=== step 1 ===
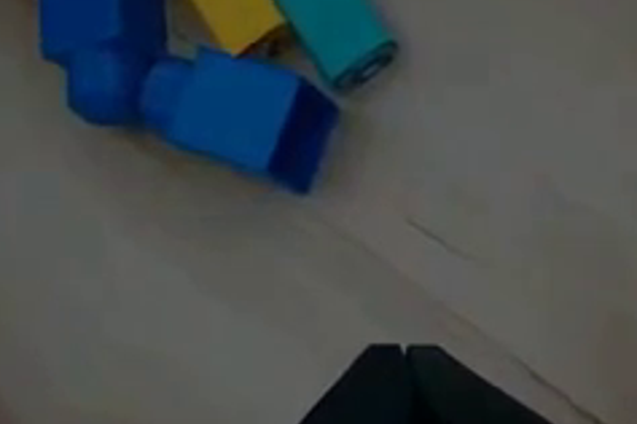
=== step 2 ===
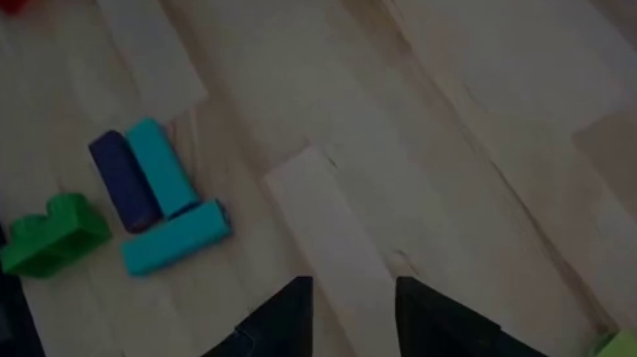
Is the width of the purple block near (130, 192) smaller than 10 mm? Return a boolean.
False
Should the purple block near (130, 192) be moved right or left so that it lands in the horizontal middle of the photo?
right
